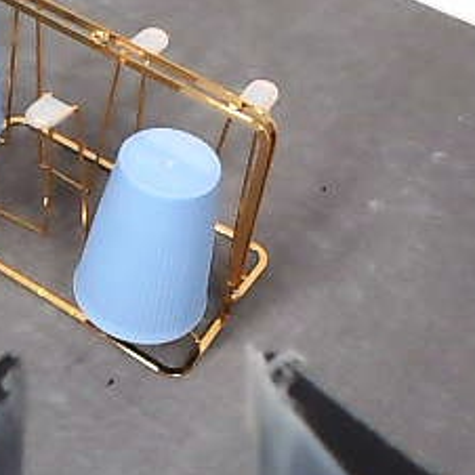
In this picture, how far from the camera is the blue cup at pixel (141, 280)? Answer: 517 mm
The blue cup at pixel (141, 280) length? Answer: 125 mm
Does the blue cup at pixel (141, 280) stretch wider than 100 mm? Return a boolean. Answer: False
